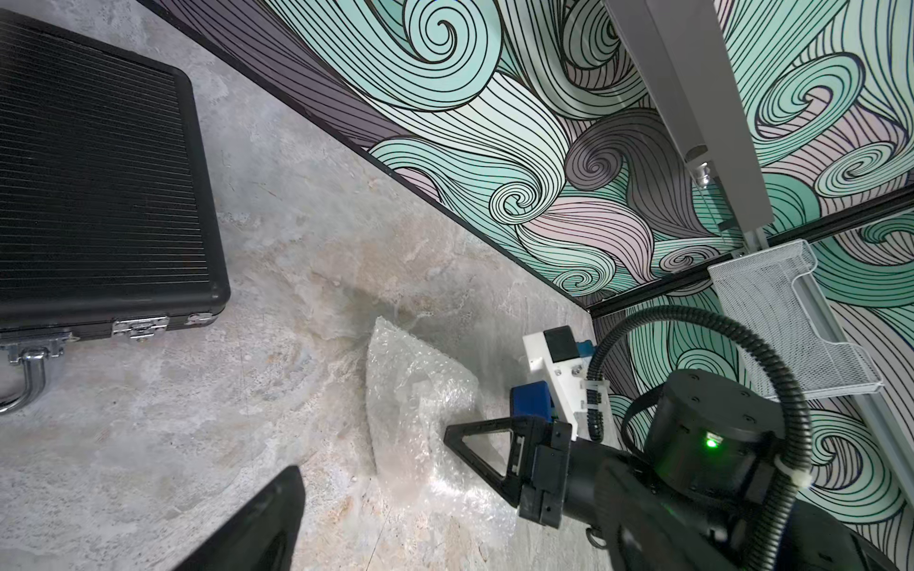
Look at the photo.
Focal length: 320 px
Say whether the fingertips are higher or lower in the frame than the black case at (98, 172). Lower
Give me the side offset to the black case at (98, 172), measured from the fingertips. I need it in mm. Left: 242 millimetres
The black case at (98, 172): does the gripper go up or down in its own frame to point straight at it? Up
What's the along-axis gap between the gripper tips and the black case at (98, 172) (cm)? 16.9 centimetres
